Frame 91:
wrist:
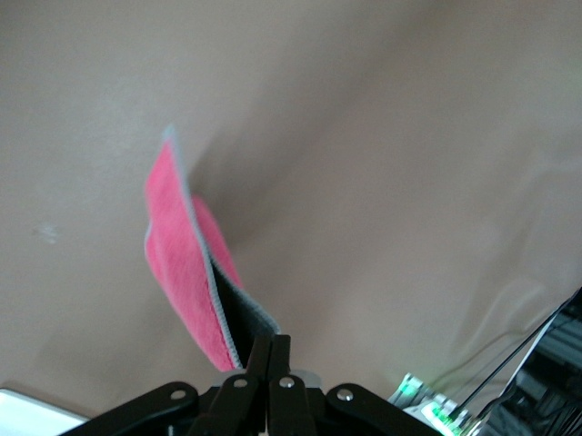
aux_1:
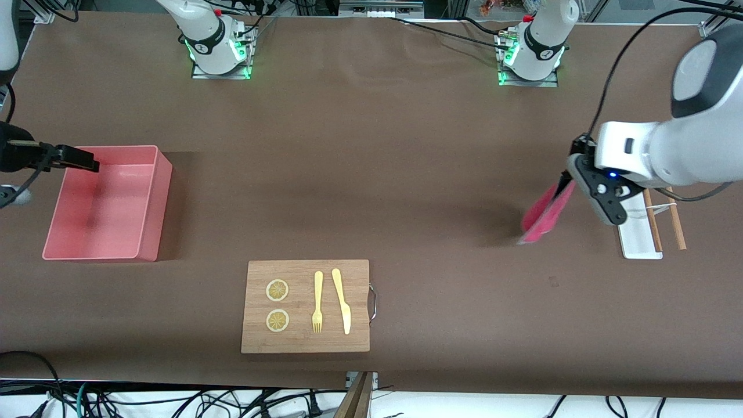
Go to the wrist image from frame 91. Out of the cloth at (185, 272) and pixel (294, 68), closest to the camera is the cloth at (185, 272).
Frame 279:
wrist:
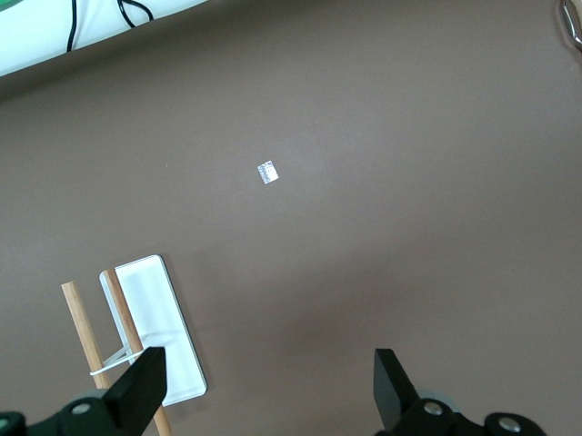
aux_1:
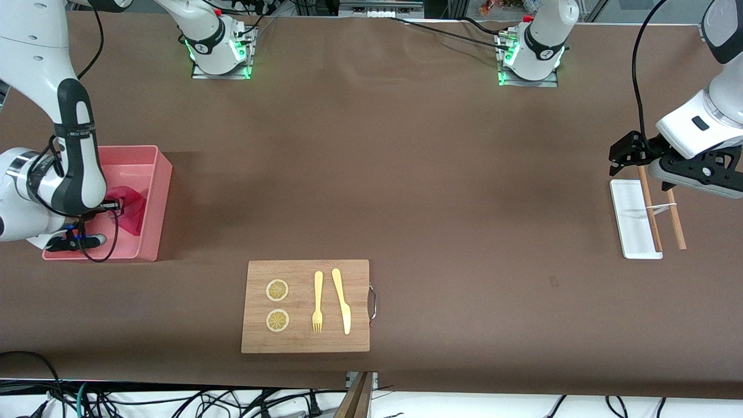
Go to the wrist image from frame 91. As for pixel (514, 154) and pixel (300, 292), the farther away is pixel (514, 154).
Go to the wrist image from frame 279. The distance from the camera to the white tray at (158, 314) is 57.1 cm.
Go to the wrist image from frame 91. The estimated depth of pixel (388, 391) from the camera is 67.1 cm.
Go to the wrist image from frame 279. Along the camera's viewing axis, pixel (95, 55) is 56.6 cm out.
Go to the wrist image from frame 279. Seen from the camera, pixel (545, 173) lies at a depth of 53.8 cm.
